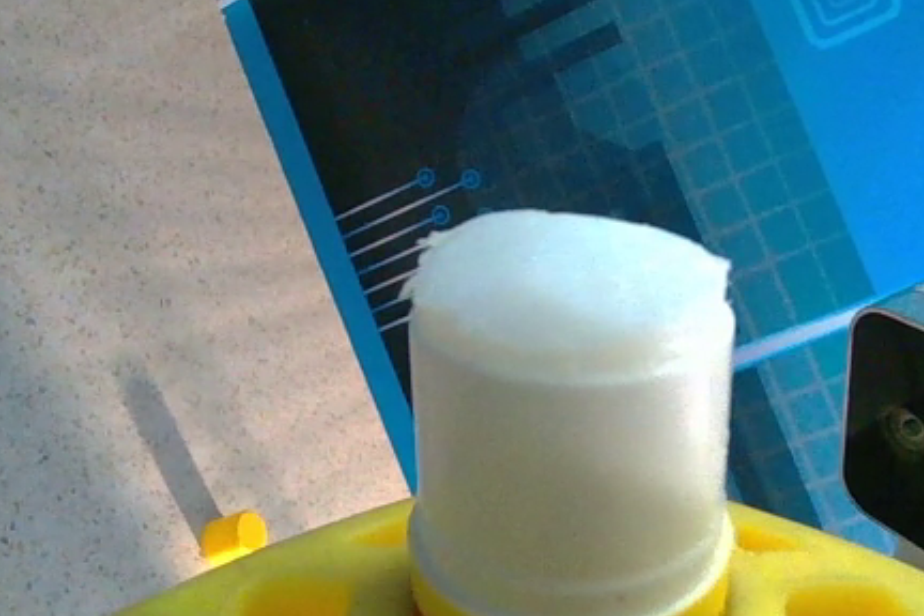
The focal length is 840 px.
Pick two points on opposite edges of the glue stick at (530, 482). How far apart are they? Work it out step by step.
Physical size ≈ 2.1 cm
Edges: (420, 482), (724, 482)
Apparent size = 724 - 420 = 304 px
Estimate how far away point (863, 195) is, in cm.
66.5
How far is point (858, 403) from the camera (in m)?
0.141
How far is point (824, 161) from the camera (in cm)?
67.1
